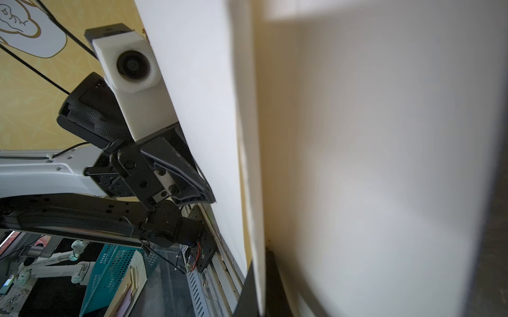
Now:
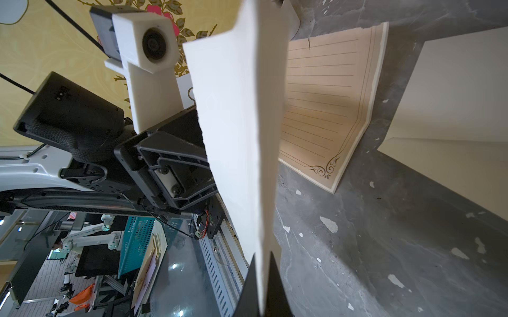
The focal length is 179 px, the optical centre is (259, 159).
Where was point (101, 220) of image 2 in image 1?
[72, 248]
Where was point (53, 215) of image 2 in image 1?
[23, 239]
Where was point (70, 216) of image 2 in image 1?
[41, 241]
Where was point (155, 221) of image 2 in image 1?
[136, 252]
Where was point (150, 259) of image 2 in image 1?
[124, 294]
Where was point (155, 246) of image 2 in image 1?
[133, 280]
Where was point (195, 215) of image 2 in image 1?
[184, 247]
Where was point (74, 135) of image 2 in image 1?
moved
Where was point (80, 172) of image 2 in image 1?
moved
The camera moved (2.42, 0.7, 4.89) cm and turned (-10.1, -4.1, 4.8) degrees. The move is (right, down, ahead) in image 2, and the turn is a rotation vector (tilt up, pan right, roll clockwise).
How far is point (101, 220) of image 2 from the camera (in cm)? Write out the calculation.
Same point in image 1: (72, 248)
Lens distortion: small, but non-square pixels can throw off triangulation
Depth by eye ≈ 103.6 cm
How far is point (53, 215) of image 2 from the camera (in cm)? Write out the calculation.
Same point in image 1: (23, 239)
Lens distortion: small, but non-square pixels can throw off triangulation
Depth by eye ≈ 63.7 cm
